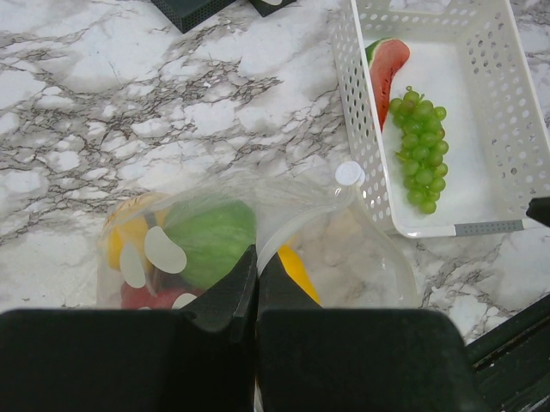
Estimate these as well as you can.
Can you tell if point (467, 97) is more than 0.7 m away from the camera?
No.

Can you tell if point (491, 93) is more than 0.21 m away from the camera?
Yes.

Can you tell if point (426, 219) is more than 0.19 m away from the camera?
Yes.

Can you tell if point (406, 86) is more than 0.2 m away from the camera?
Yes.

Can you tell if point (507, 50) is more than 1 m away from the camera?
No.

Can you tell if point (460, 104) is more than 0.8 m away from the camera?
No.

